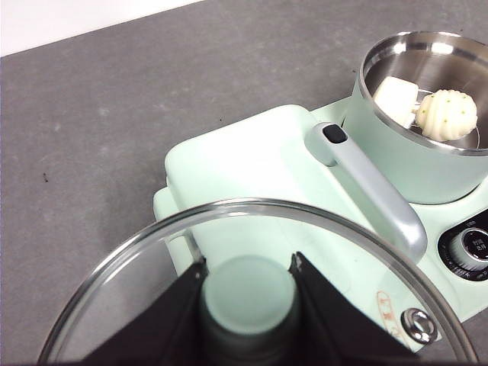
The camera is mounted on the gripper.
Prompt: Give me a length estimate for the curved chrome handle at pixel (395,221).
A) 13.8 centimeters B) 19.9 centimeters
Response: A)

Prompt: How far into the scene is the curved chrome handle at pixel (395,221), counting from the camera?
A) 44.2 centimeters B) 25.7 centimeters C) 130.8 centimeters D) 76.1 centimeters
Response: B)

